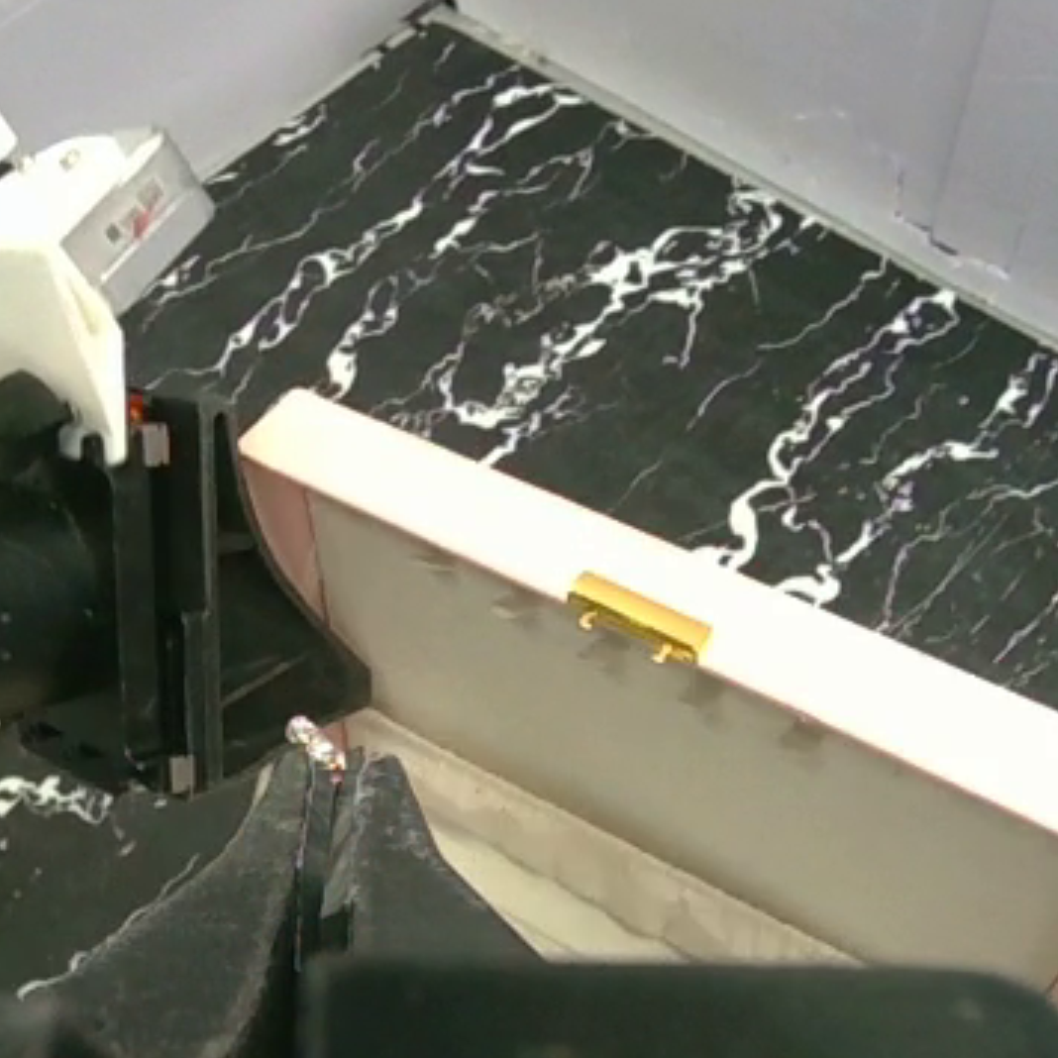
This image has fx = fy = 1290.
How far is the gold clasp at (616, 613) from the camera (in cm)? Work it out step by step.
True size ≈ 3.1 cm
Endpoints: (569, 592), (702, 651)
Apparent size = √((702 - 569)² + (651 - 592)²) = 145 px
Depth = focal length · true size / apparent size = 1290 · 3.1 / 145 = 27.6 cm
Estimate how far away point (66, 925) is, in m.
0.531
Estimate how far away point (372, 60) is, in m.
0.799
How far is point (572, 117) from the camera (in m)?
0.741
